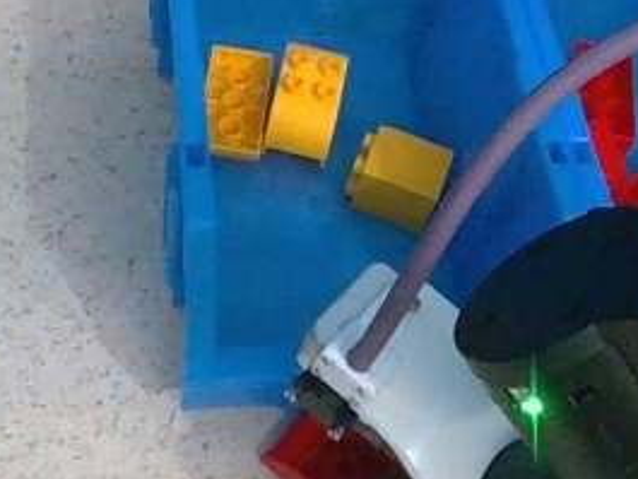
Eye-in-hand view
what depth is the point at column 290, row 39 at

51.7 cm from the camera.

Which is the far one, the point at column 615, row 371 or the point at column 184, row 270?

The point at column 184, row 270 is farther.

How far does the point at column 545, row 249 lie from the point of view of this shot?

24.5 cm, roughly.

